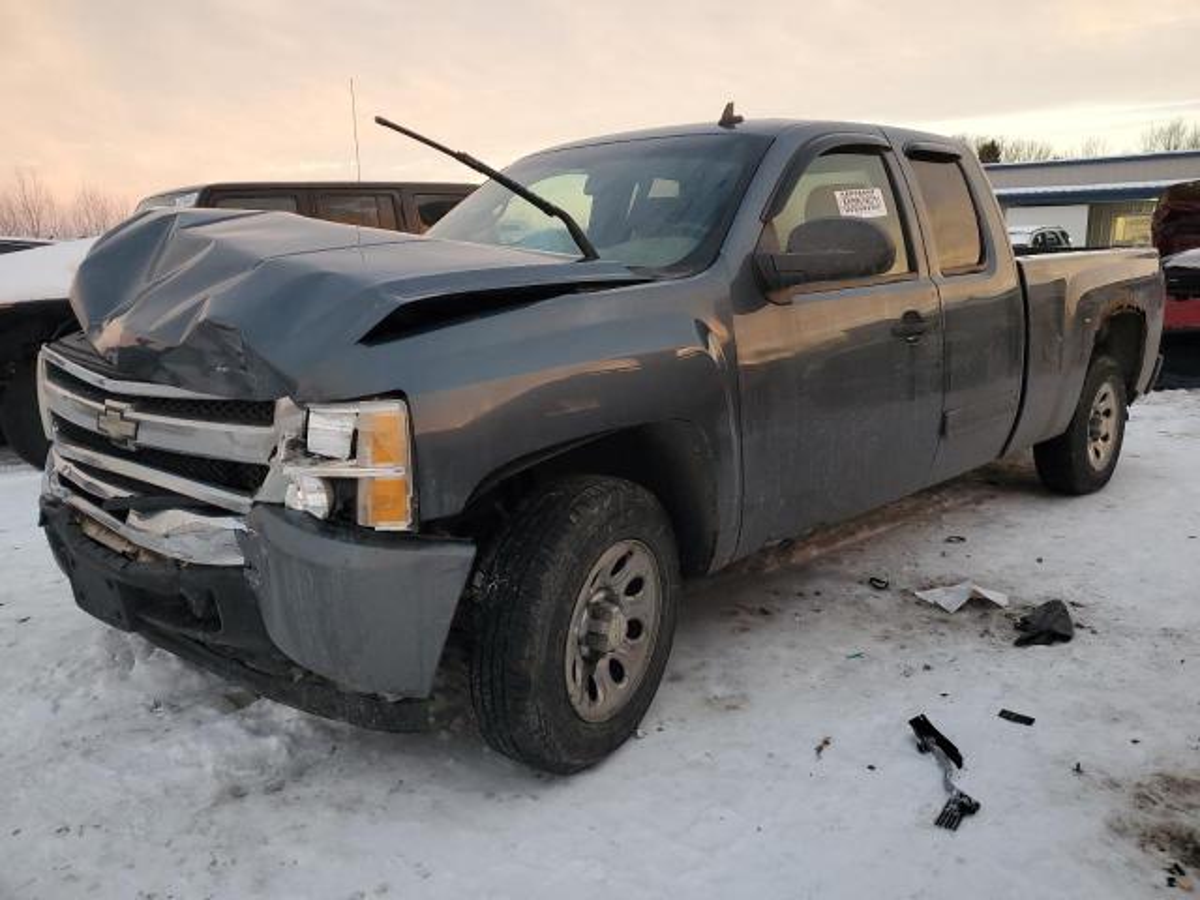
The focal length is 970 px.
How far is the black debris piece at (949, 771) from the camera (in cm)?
270.7
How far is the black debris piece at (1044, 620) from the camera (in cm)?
359.2
